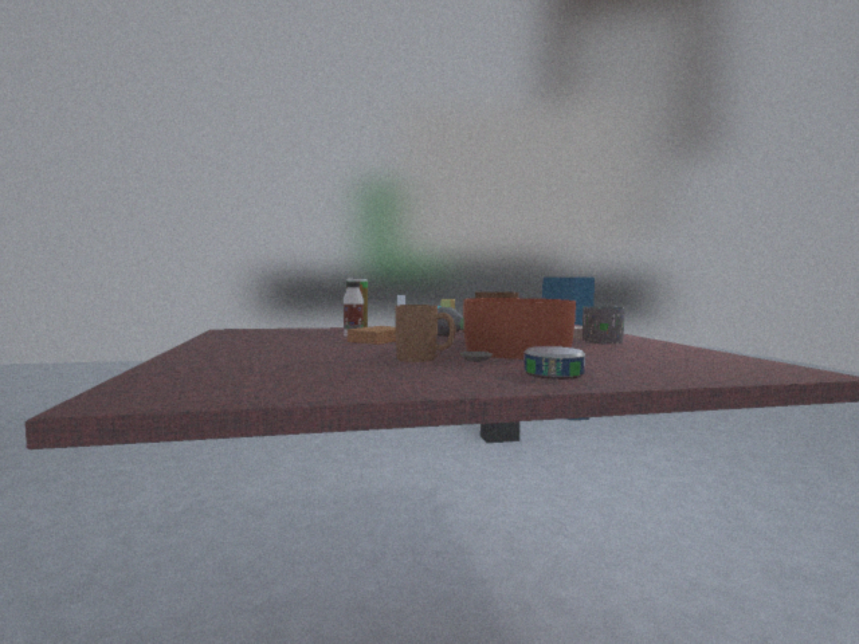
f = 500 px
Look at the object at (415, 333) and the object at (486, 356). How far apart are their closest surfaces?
~0.9 in
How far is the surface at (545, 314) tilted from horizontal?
~89 deg
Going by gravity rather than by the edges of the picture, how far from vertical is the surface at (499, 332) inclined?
~4 deg
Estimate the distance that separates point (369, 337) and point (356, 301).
~6.5 in
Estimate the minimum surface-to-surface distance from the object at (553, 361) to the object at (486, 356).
~3.4 in
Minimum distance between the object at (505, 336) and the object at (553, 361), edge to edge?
~3.3 in
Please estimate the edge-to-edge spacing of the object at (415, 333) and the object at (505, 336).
~2.7 in
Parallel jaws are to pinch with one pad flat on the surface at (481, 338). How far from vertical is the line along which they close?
~84 deg
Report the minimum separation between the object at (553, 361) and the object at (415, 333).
~5.2 in
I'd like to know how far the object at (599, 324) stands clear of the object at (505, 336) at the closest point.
~4.9 in
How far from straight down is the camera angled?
~85 deg
